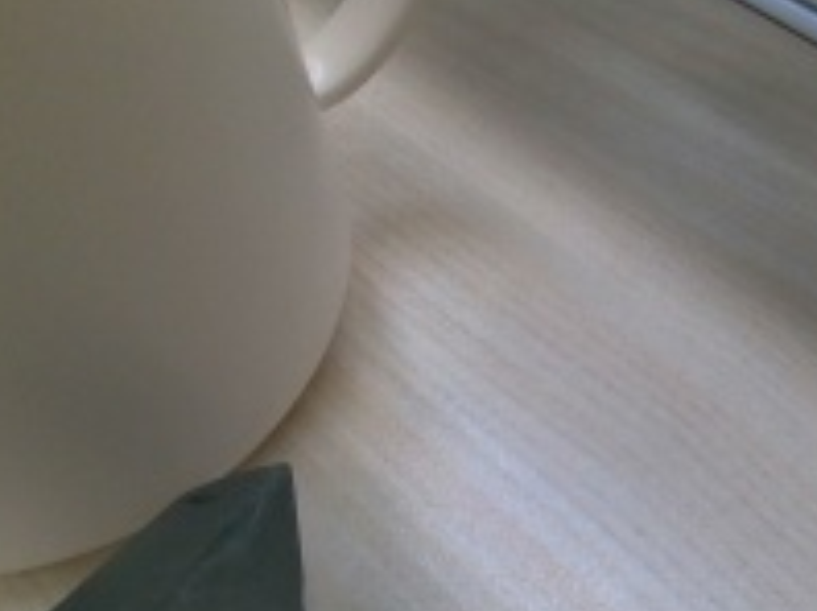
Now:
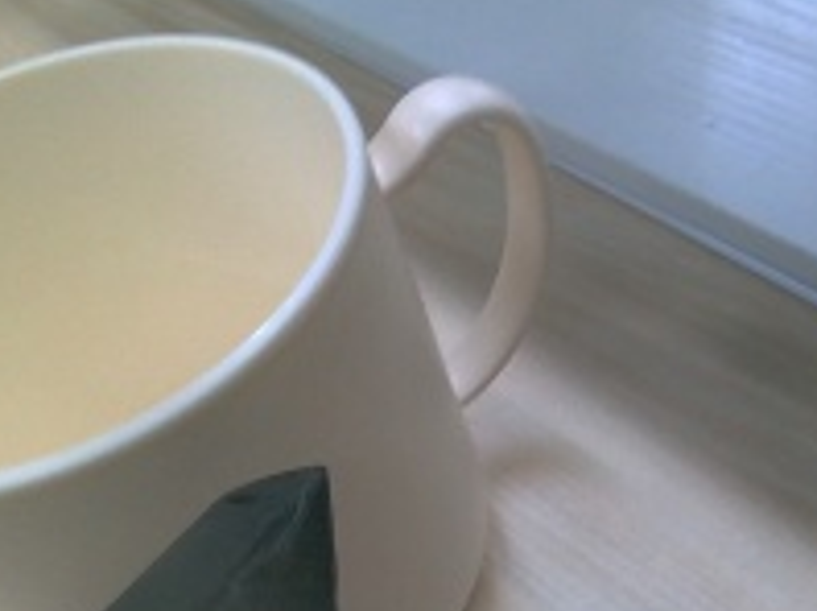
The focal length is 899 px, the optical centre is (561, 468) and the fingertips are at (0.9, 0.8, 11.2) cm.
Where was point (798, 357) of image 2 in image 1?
[812, 115]
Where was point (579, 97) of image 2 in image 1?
out of view
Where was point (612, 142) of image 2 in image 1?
out of view
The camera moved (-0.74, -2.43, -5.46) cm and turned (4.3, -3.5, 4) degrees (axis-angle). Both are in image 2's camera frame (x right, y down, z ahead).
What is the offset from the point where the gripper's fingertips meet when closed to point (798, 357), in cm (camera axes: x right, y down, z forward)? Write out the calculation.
Match in image 1: (812, 115)
Lens distortion: small
Corrected for the turn = (812, 115) rotated by (-4.3, 3.5, -4) degrees = (842, 167)
Disparity in y = 167 - 357 = -190 px
Pixels from centre = 167 - 468 = -301 px
Depth = (focal length * move down - pixels from centre * move ahead) / disparity = (899 * (-2.43) - (-301) * (-5.46)) / (-190) = (-2184.57 - 1643.46) / (-190) = -3828.03 / (-190) = 20.1 cm
Right of the camera = (x - centre x) * depth / focal length = (798 - 561) * 20.1 / 899 = 5.3 cm
Down from the camera = (y - centre y) * depth / focal length = (357 - 468) * 20.1 / 899 = -2.5 cm
From the fingertips = (right, down, depth) - fingertips = (5.3, -2.5, 20.1) - (0.9, 0.8, 11.2) = (4.4, -3.3, 8.9) cm
Is that point where the fingertips would close? no
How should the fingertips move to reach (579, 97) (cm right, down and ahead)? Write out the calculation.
Match in image 1: out of view, so can't triangulate
Estimated depth ~ 23.8 cm
Right of the camera = (x - centre x) * depth / focal length = (579 - 561) * 23.8 / 899 = 0.5 cm
Down from the camera = (y - centre y) * depth / focal length = (97 - 468) * 23.8 / 899 = -9.8 cm
From the fingertips = (right, down, depth) - fingertips = (0.5, -9.8, 23.8) - (0.9, 0.8, 11.2) = (-0.4, -10.6, 12.6) cm
Is that point where the fingertips would close? no
